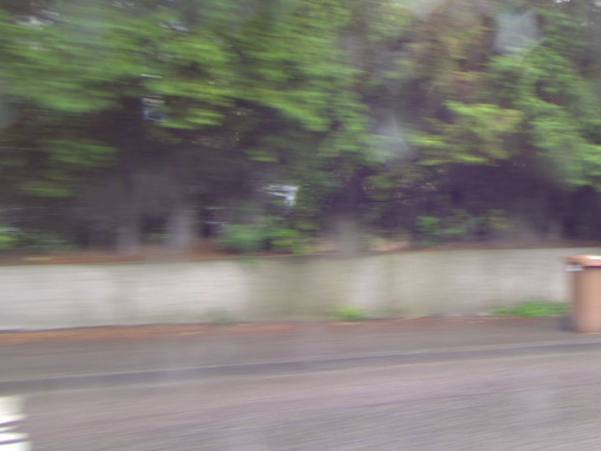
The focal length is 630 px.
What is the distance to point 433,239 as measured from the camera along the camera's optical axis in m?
8.92

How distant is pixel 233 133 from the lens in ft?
26.9

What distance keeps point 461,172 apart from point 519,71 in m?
2.11

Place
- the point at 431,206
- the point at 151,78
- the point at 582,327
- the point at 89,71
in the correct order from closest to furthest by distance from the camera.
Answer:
the point at 89,71, the point at 582,327, the point at 151,78, the point at 431,206

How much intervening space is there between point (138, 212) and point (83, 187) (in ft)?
2.13

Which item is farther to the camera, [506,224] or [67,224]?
[506,224]

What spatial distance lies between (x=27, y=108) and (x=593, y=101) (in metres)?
7.31

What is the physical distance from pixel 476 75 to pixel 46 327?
6587 millimetres

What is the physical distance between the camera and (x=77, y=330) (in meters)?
7.38

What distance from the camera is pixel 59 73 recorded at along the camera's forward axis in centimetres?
654

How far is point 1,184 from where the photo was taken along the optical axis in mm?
7437

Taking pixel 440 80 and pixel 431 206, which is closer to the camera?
pixel 440 80

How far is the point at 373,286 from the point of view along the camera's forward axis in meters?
8.40

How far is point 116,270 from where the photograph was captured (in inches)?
297

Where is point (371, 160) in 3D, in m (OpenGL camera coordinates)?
(0.85, 0.75, -7.52)

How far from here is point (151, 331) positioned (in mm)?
7339

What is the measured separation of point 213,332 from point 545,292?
4.87 meters

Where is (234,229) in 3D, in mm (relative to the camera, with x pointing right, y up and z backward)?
(-761, -54, -7914)

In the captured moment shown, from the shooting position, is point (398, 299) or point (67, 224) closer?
point (67, 224)

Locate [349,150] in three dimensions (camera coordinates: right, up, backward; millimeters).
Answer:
(576, 830, -7236)

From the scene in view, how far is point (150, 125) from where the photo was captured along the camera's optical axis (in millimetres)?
7977

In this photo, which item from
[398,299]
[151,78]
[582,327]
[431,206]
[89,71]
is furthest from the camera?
[431,206]

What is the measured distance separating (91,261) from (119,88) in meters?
1.89
